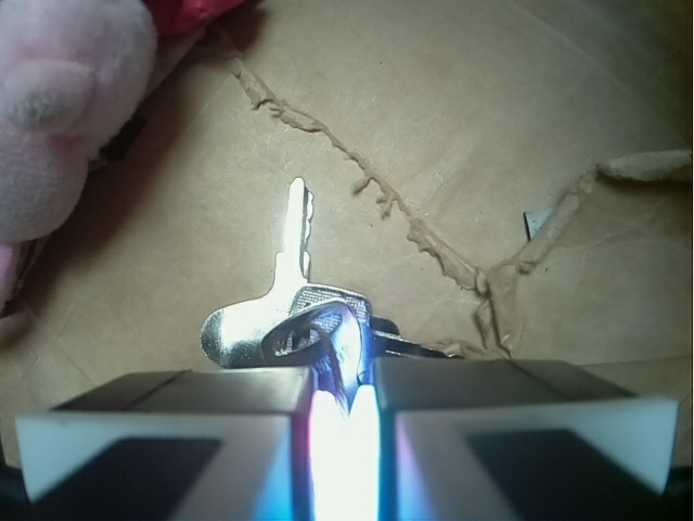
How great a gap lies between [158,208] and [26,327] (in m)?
0.052

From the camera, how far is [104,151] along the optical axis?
9.3 centimetres

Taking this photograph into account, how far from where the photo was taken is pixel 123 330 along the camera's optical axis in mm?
93

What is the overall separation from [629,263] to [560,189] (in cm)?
2.3

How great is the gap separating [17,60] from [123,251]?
5.2cm

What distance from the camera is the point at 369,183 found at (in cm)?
9.1

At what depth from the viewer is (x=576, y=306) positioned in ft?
0.264

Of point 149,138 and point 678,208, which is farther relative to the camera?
point 149,138

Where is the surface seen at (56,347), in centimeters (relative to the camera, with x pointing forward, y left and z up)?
(9.4, 7.6, -2.3)

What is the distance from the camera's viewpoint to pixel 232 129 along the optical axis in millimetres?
95

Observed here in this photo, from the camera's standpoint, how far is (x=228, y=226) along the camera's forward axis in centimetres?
9.3

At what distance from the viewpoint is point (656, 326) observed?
0.250 ft

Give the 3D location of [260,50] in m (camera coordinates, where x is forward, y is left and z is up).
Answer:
(0.095, 0.019, 0.059)

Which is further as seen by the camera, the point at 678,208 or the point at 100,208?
the point at 100,208

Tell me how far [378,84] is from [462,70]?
22 millimetres

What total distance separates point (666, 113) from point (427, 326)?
3.18 inches

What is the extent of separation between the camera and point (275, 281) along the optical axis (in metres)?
0.091

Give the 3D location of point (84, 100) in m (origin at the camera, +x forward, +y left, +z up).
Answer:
(0.060, 0.044, 0.030)

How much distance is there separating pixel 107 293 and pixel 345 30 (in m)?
0.096

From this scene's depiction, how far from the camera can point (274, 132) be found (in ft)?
0.308
